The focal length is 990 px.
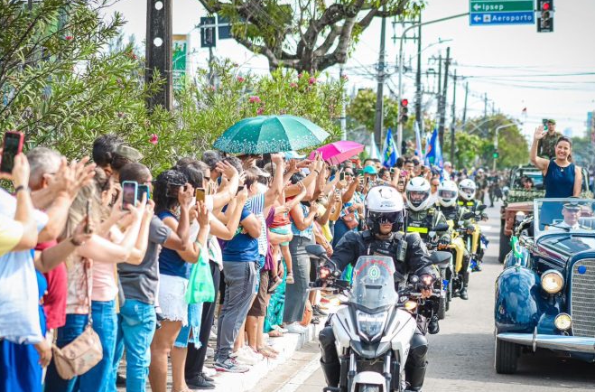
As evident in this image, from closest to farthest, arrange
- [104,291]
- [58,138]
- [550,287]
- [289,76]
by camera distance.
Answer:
1. [104,291]
2. [58,138]
3. [550,287]
4. [289,76]

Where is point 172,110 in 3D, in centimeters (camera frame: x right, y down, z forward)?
(-133, -91, 1061)

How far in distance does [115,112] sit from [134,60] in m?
0.99

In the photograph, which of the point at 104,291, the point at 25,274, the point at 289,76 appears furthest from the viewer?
the point at 289,76

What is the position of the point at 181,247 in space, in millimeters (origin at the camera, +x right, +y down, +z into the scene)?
(-811, 364, 6954)

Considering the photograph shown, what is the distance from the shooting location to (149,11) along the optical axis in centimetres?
1055

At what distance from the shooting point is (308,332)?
12.2 meters

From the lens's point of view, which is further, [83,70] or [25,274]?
[83,70]

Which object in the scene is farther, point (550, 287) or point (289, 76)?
point (289, 76)

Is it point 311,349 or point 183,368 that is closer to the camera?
point 183,368

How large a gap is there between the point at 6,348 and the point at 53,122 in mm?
2867

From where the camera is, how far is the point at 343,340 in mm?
6701

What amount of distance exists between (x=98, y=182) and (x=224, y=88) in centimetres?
872

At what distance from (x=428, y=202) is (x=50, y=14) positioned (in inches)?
334

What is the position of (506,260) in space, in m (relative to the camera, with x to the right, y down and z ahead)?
(2.54, 0.78, 11.98)

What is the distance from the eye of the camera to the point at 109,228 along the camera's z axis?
18.8ft

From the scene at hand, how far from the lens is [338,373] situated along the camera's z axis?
7.22 meters

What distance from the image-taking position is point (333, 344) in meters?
7.13

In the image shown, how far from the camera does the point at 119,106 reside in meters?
7.90

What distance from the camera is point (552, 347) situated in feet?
32.3

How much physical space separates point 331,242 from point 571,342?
553 centimetres

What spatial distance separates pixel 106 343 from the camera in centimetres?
604

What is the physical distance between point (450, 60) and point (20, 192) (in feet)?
219
